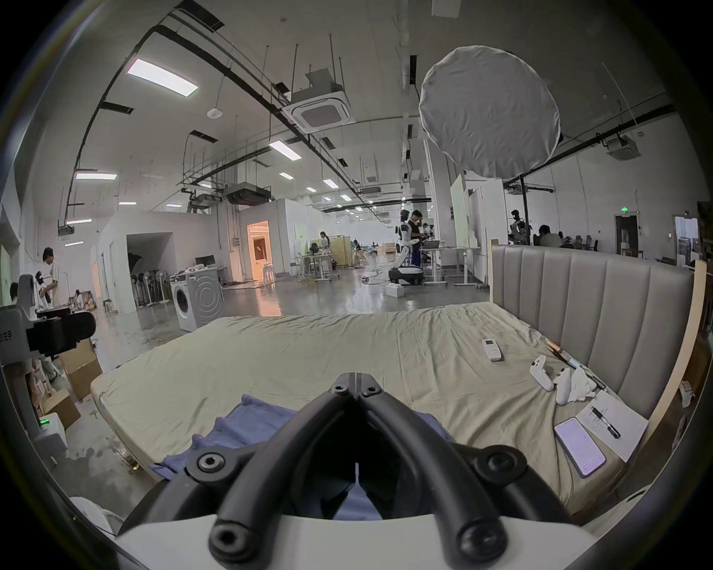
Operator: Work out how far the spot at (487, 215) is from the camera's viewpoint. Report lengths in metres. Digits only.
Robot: 2.844
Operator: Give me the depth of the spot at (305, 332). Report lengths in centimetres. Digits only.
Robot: 102.6
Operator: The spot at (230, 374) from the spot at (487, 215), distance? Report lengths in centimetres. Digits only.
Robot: 367.2
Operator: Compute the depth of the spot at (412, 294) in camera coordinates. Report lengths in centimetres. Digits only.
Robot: 348.7
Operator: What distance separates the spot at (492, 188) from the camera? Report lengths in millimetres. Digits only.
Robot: 2457
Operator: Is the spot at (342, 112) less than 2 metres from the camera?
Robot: no
